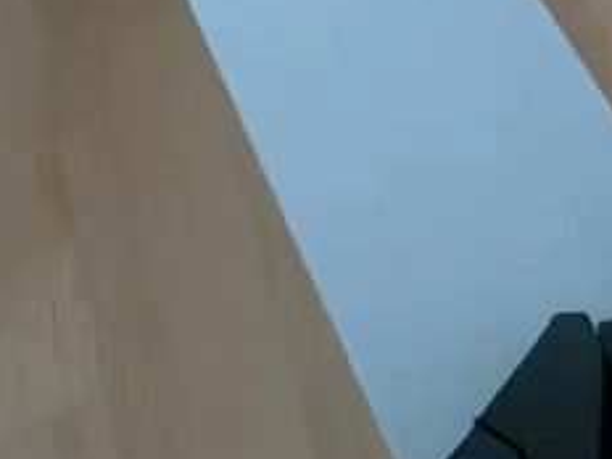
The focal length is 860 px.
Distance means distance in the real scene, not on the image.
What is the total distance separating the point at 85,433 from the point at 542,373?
143 mm

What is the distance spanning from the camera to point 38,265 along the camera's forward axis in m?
0.223

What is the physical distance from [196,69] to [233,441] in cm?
8.9

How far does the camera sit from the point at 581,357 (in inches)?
3.41

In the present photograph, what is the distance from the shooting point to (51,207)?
22.6 cm

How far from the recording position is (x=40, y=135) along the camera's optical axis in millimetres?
234

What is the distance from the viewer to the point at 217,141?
0.687 feet

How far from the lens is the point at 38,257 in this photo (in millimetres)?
224

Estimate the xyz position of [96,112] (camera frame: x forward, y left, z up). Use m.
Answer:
(0.228, 0.050, 0.029)

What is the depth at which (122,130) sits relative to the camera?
22.3 cm

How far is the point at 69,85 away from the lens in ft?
0.767

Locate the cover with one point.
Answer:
(441, 151)

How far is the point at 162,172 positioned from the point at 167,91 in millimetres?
21

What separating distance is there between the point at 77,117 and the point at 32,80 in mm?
19

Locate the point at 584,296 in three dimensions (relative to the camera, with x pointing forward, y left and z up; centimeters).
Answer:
(10.8, -3.6, -0.9)
